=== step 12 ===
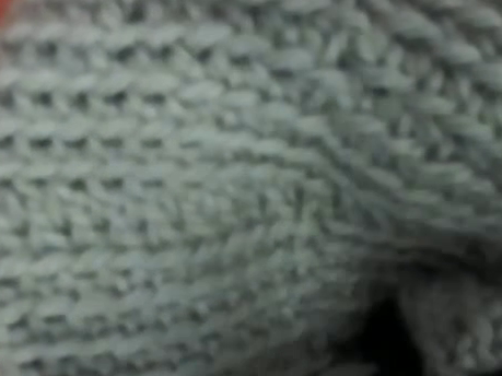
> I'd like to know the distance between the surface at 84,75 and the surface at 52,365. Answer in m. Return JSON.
{"value_m": 0.052}
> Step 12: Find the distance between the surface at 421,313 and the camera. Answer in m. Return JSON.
{"value_m": 0.142}
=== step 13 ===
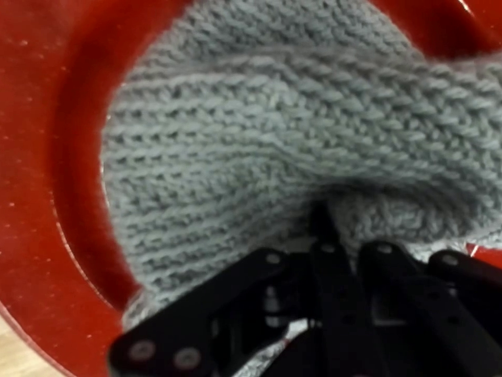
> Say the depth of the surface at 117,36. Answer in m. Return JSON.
{"value_m": 0.155}
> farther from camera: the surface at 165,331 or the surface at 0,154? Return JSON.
{"value": "surface at 0,154"}
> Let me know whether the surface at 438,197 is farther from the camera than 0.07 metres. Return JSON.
{"value": true}
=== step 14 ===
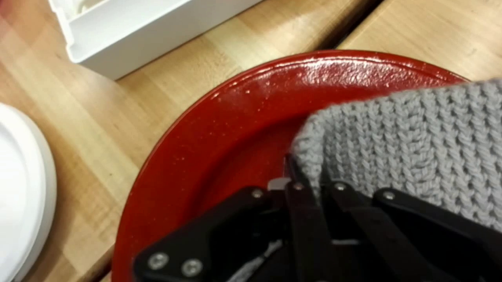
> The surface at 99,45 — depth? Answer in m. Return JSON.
{"value_m": 0.182}
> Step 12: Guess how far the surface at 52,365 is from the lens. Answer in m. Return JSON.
{"value_m": 0.144}
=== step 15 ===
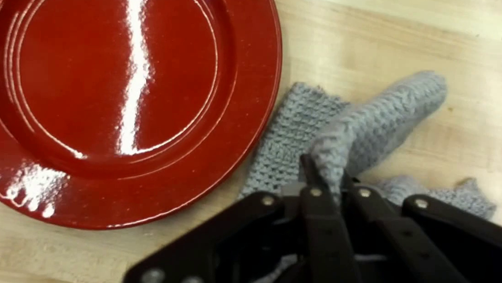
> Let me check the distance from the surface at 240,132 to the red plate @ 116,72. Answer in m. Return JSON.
{"value_m": 0.110}
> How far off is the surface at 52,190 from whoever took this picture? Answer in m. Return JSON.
{"value_m": 0.244}
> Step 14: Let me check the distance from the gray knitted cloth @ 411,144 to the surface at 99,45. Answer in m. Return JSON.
{"value_m": 0.194}
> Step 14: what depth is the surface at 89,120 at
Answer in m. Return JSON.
{"value_m": 0.219}
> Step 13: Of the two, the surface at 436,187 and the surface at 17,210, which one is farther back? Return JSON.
{"value": "surface at 17,210"}
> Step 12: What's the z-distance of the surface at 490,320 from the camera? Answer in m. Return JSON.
{"value_m": 0.136}
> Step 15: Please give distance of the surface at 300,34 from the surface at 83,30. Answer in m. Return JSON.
{"value_m": 0.173}
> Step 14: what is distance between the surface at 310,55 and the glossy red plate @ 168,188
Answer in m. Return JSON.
{"value_m": 0.120}
